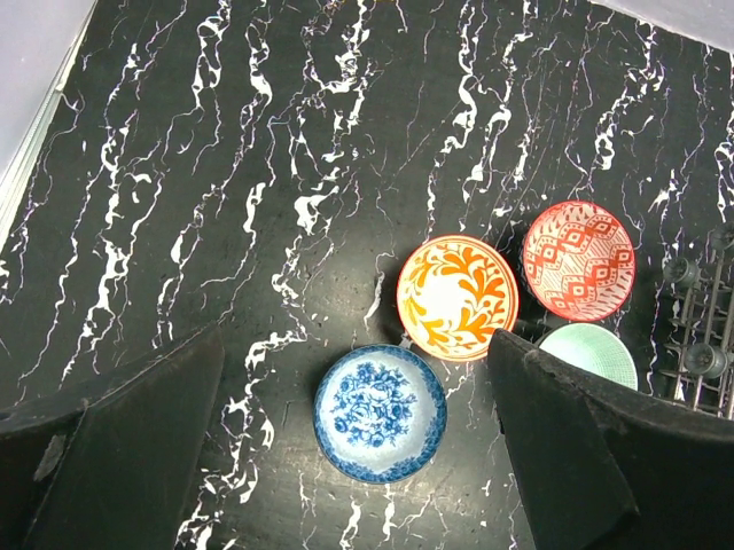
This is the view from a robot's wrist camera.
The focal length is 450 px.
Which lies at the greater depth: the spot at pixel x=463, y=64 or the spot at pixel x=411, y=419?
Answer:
spot at pixel x=463, y=64
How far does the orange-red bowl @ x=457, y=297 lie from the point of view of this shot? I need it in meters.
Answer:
0.449
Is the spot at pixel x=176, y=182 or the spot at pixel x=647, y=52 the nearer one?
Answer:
spot at pixel x=176, y=182
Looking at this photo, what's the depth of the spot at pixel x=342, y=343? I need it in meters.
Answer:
0.443
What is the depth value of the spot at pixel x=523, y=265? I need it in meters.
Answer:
0.422
